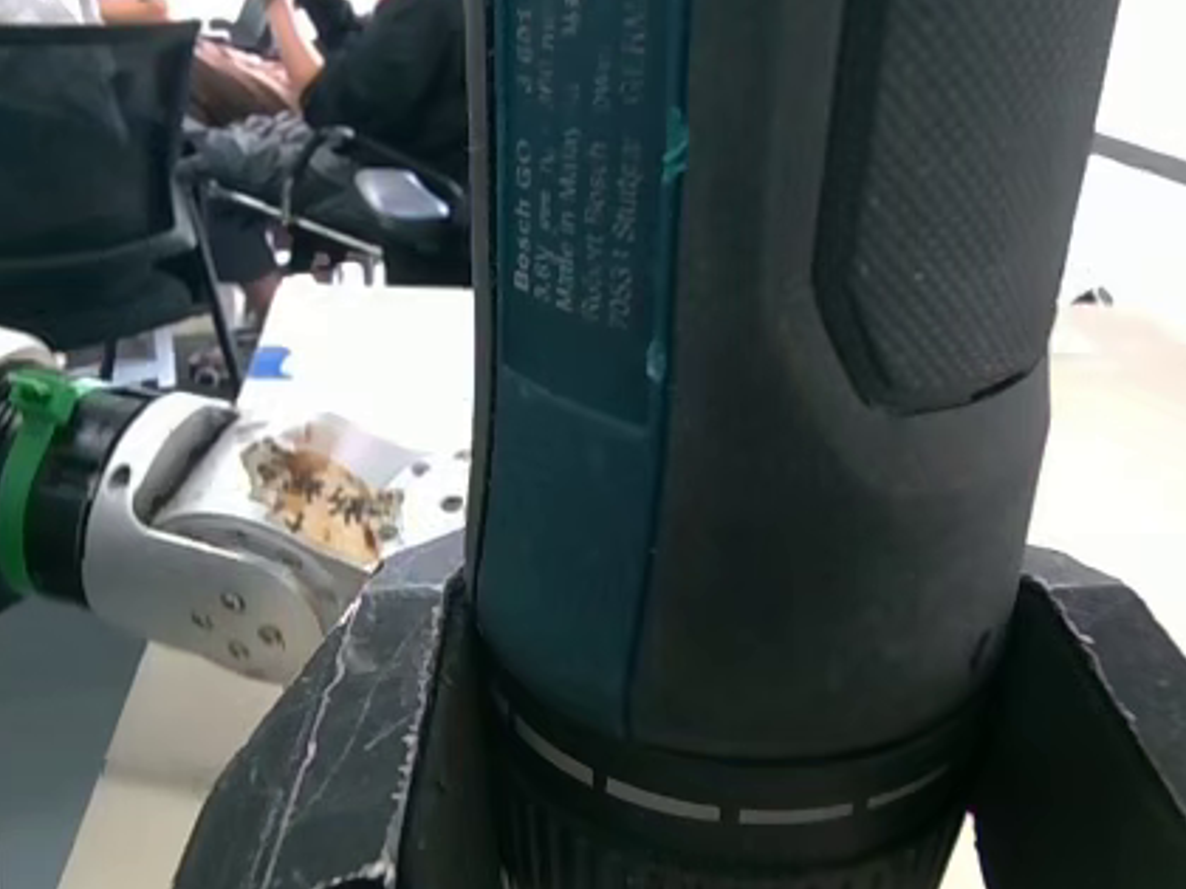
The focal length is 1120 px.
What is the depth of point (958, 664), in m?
0.071
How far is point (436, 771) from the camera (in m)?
0.064
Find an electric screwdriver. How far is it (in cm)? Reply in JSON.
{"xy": [786, 145], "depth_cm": 5.6}
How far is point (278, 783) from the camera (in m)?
0.062
